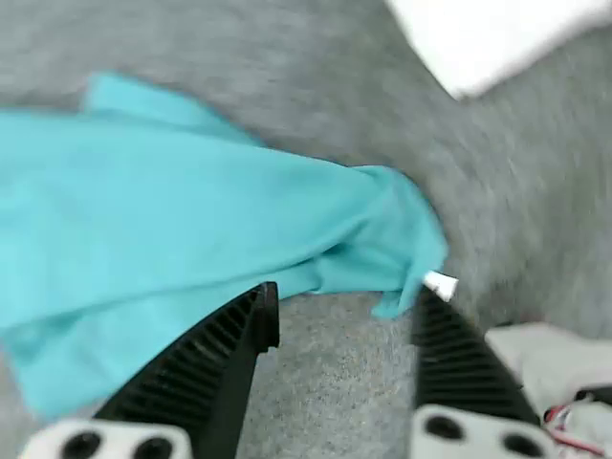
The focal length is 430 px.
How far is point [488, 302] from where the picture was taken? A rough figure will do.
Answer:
About 29 cm
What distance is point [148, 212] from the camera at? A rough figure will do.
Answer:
About 28 cm
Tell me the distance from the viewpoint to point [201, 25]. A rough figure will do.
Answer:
About 28 cm
